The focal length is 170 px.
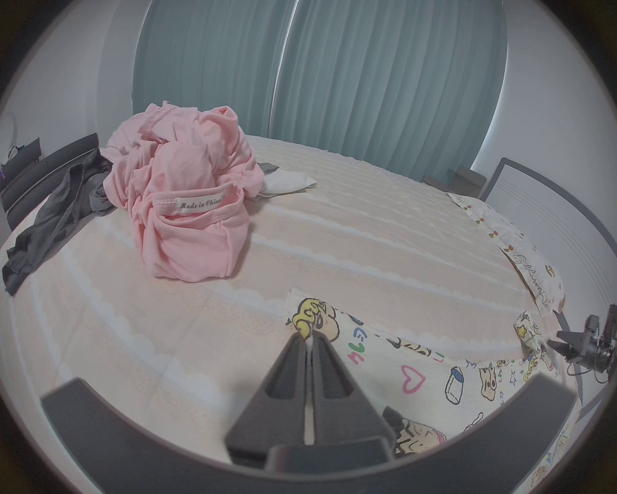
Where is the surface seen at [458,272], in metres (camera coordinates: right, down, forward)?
(0.264, 0.045, 0.228)

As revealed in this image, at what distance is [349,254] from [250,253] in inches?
4.62

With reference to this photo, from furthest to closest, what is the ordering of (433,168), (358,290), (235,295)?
1. (433,168)
2. (358,290)
3. (235,295)

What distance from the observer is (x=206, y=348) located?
9.5 cm

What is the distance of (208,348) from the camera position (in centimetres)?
9.6

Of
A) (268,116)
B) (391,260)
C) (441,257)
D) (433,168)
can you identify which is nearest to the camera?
(391,260)

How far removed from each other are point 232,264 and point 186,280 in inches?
1.81

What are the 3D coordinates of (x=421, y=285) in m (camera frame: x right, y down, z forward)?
(0.146, 0.050, 0.187)

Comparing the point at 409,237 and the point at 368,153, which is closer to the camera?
the point at 409,237

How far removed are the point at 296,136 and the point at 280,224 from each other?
1.159 meters

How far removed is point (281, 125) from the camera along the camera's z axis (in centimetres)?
103.6

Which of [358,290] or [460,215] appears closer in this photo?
[358,290]

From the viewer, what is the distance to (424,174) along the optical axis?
1.147 metres

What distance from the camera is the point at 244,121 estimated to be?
1.021m

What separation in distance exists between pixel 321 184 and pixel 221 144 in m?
0.251

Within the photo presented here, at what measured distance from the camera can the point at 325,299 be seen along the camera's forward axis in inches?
5.88

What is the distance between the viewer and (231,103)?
935mm

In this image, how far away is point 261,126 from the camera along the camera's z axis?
1.043m

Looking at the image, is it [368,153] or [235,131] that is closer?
[235,131]

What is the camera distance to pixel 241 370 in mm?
91

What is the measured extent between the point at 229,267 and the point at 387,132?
4.454ft

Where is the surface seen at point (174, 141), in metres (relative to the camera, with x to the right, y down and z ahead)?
(-0.134, -0.106, 0.122)

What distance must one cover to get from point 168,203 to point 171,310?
0.089m
